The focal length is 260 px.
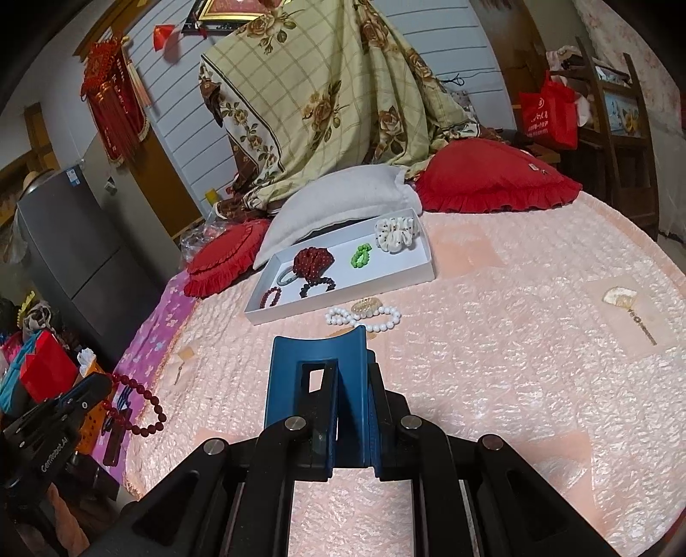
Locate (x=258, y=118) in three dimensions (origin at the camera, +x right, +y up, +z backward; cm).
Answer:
(-38.7, 82.6, -91.2)

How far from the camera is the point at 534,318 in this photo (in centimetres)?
25.3

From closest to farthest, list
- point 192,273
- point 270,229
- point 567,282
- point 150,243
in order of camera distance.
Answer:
point 567,282 < point 270,229 < point 192,273 < point 150,243

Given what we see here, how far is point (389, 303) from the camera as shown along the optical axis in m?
0.377

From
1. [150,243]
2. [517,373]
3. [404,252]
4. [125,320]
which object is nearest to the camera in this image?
[517,373]

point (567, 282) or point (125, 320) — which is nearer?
point (567, 282)

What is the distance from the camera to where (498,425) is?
194mm

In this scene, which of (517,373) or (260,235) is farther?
(260,235)

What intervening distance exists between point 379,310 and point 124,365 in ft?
2.824

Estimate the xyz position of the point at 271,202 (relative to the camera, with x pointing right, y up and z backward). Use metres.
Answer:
(-0.300, 0.410, -0.981)

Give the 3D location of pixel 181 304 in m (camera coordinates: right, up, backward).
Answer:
(-0.547, -0.002, -0.761)

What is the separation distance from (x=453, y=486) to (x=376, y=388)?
53 millimetres

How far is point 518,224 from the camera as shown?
38.9cm

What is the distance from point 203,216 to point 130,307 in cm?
74.0

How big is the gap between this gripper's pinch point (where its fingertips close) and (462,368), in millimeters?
179

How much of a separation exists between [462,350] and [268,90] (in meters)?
1.202

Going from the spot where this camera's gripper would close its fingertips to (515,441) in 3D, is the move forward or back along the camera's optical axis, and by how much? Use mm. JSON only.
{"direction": "forward", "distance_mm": 46}

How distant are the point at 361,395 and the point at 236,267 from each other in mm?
624

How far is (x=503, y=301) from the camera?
0.960 feet

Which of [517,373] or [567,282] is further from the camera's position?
[567,282]

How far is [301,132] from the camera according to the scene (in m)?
0.925

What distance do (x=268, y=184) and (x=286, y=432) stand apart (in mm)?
1145

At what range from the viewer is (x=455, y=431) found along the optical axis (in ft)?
0.688

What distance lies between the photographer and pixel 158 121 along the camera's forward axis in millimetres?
943

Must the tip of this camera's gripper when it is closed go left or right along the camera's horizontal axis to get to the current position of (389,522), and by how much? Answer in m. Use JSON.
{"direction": "right", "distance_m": 0.037}

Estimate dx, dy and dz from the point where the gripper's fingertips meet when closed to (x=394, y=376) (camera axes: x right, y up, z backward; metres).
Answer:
(0.054, -0.045, -0.156)

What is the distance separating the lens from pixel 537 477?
4.6cm
